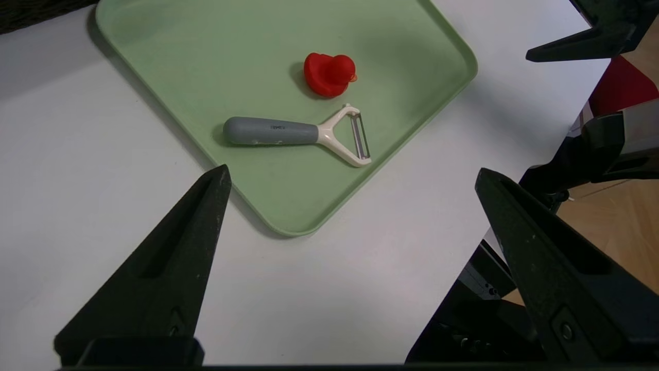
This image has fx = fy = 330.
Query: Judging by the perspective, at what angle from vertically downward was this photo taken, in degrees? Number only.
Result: 29
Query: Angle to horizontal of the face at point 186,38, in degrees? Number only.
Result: 0
